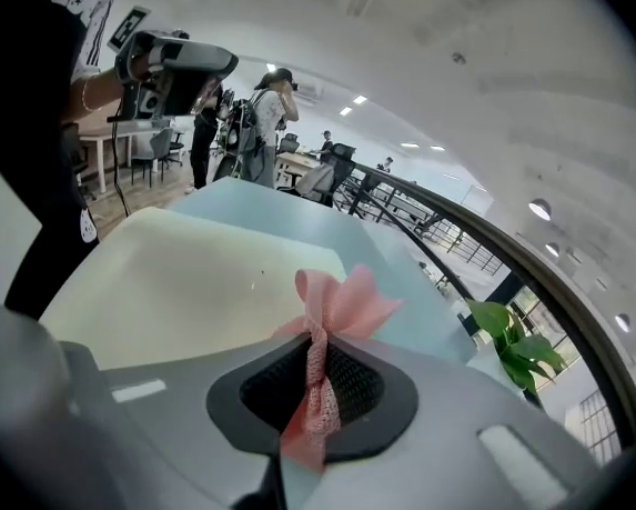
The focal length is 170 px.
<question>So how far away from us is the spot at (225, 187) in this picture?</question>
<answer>The picture puts the spot at (225, 187) at a depth of 51.2 cm.</answer>
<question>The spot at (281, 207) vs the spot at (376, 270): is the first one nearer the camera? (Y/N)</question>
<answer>N</answer>
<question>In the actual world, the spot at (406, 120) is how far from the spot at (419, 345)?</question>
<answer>The actual distance between the spot at (406, 120) and the spot at (419, 345) is close to 381.6 cm.</answer>
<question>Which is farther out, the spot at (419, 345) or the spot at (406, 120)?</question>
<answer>In this photo, of the spot at (419, 345) and the spot at (406, 120), the more distant one is the spot at (406, 120).</answer>
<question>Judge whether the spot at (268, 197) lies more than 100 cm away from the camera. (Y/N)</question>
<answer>N</answer>
